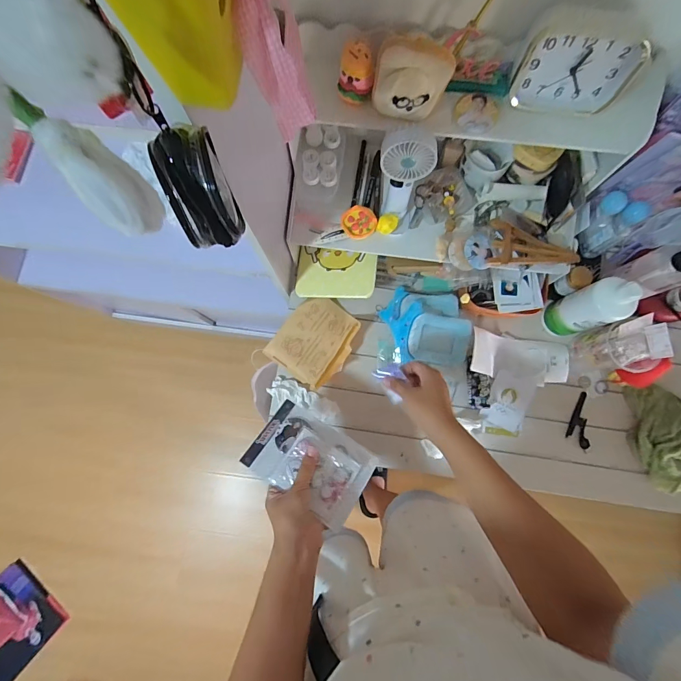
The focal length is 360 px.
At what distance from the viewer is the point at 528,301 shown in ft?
1.983

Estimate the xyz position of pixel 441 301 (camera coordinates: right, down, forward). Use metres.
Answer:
(0.191, -0.073, 0.684)

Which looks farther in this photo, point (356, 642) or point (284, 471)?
point (284, 471)

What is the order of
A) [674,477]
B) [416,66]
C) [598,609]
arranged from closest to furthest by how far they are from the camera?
1. [598,609]
2. [416,66]
3. [674,477]

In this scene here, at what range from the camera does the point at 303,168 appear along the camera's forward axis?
57.3 centimetres

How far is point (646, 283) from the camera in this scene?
59.9 centimetres

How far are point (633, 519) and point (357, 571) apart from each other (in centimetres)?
128.9

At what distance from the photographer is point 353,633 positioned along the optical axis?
37.6cm

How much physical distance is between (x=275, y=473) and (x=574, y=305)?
542mm

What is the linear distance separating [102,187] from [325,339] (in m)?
0.563

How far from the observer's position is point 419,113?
459 millimetres

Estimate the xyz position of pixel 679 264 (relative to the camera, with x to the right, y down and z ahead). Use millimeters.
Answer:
(490, -109, 523)

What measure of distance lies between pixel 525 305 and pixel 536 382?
0.511 ft

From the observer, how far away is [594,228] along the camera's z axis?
629 mm

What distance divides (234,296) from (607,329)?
1092 mm

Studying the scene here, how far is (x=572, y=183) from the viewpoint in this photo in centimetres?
54.2

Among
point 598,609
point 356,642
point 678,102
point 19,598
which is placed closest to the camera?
point 598,609

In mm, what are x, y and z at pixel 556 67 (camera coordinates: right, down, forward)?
(262, -331, 438)

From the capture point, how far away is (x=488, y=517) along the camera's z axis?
1.330 feet

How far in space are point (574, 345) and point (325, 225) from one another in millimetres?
496

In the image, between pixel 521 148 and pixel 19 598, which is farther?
pixel 19 598

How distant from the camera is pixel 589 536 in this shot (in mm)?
1328

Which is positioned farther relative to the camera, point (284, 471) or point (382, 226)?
point (382, 226)
